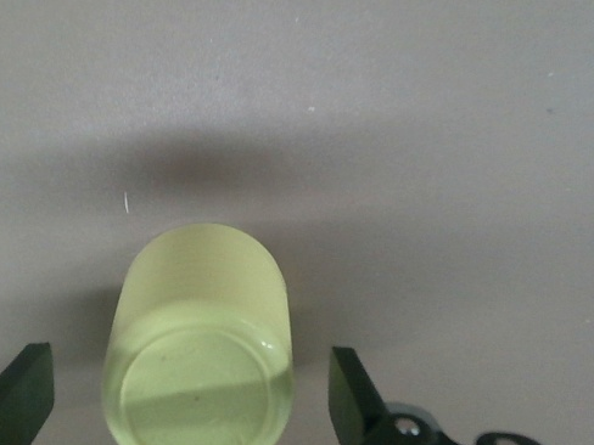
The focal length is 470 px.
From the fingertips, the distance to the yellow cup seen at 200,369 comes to 0.033 m.
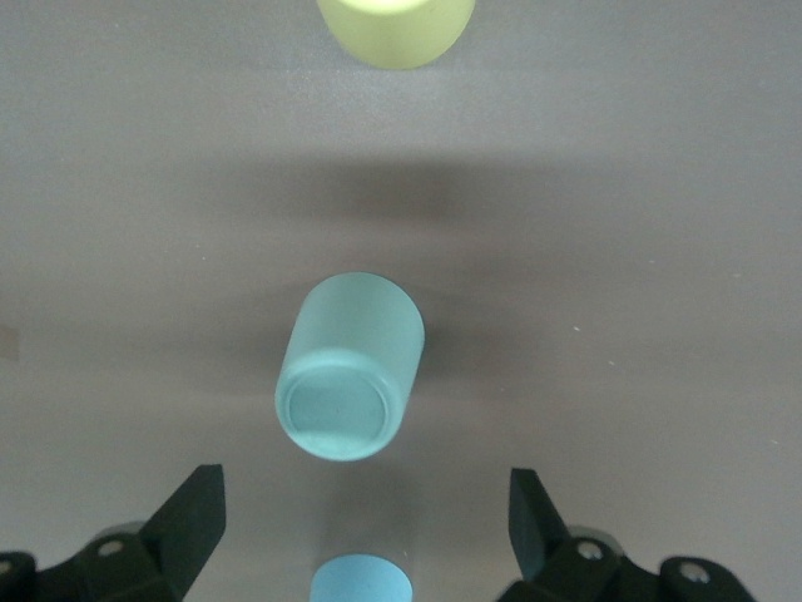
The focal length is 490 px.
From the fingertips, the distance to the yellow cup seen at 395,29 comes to 0.160 m.
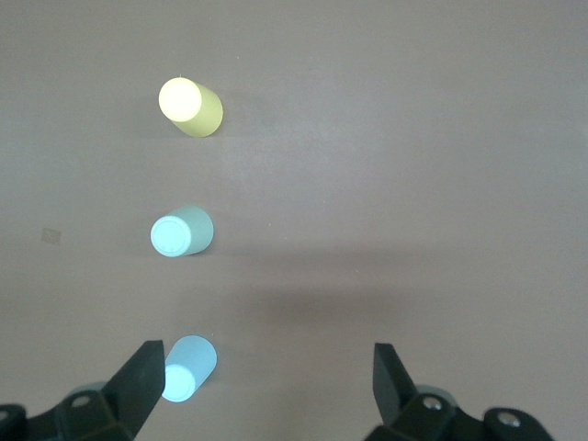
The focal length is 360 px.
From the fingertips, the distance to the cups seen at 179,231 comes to 0.345 m.
